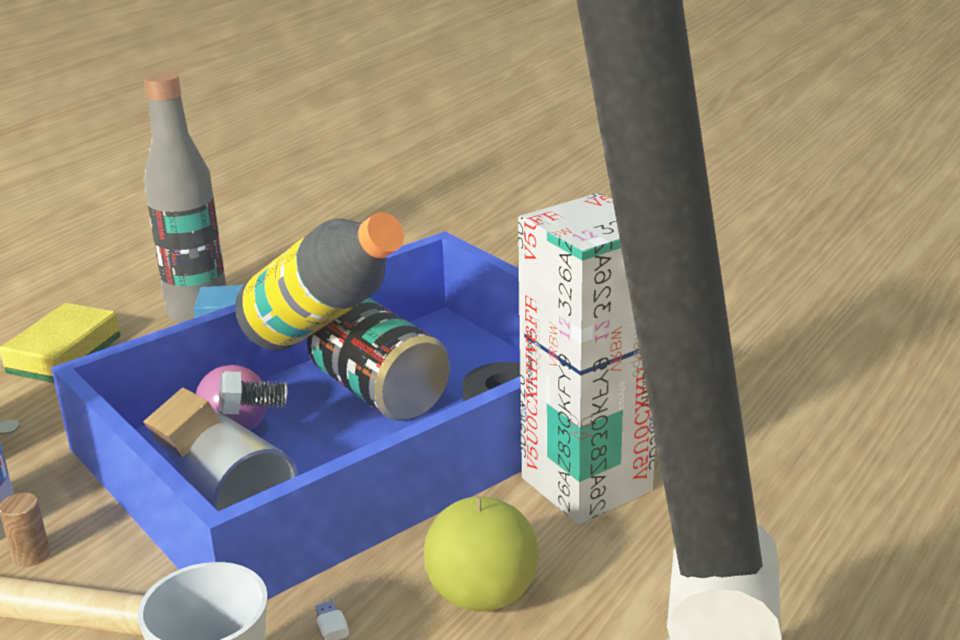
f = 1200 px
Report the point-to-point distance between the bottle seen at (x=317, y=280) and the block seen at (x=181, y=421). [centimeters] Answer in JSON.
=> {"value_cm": 13.9}
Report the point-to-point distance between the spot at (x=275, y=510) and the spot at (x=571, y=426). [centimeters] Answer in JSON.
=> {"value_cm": 20.7}
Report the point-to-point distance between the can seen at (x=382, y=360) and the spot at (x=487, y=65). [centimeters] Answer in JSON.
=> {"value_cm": 101.9}
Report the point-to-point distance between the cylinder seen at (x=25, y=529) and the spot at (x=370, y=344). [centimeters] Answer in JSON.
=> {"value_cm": 28.8}
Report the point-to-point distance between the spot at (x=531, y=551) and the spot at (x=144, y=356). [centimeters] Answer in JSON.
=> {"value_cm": 37.8}
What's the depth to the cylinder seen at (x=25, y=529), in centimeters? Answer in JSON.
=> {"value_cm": 81.9}
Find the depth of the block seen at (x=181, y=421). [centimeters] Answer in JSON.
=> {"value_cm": 84.7}
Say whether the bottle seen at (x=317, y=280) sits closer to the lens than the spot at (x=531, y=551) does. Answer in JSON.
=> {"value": false}
